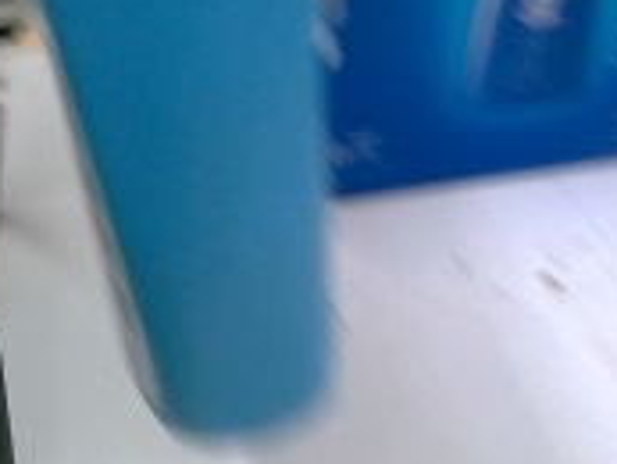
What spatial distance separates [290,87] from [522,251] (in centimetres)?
28.2

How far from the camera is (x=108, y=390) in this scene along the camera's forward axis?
0.311m

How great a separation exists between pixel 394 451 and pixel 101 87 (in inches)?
8.47

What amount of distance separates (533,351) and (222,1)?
25.8 cm

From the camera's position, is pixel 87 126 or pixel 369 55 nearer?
pixel 87 126

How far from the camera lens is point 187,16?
0.347 feet

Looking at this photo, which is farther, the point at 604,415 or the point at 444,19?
the point at 444,19

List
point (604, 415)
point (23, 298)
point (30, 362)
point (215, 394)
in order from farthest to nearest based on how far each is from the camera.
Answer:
point (23, 298) → point (30, 362) → point (604, 415) → point (215, 394)

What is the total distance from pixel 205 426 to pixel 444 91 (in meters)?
0.266

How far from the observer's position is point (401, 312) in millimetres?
345

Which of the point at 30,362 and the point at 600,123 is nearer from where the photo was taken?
the point at 30,362

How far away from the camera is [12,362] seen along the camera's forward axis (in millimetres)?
322

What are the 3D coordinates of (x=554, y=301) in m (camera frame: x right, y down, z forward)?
(0.112, 0.032, 0.350)

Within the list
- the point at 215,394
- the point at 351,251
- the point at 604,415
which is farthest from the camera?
the point at 351,251

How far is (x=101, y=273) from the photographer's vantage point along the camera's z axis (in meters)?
0.365

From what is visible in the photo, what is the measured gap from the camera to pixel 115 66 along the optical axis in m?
0.108

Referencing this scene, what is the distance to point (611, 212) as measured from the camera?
1.313ft

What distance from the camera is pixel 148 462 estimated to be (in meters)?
0.285

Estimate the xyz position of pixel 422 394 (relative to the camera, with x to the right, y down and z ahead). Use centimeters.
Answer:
(4.6, 6.6, 31.0)

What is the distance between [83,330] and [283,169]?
0.238 m

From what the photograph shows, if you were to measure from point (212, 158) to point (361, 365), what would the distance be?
21.7cm

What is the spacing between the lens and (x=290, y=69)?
115 millimetres

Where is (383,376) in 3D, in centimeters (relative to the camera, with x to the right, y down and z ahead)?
(3.1, 6.0, 31.6)
